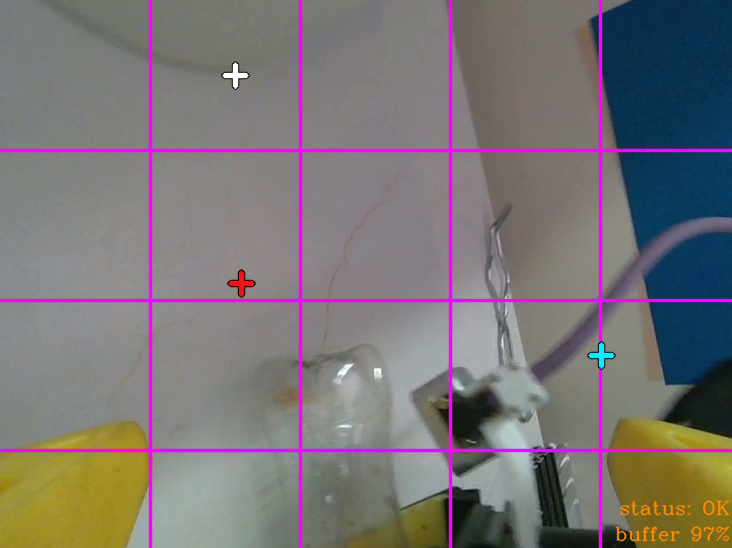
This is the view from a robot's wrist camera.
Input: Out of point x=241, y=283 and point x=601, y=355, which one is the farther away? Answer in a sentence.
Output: As for point x=241, y=283 and point x=601, y=355, the farther away is point x=601, y=355.
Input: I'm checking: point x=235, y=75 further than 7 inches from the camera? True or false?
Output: true
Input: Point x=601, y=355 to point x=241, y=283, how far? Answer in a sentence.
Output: A straight line from point x=601, y=355 to point x=241, y=283 would be 18.6 inches long.
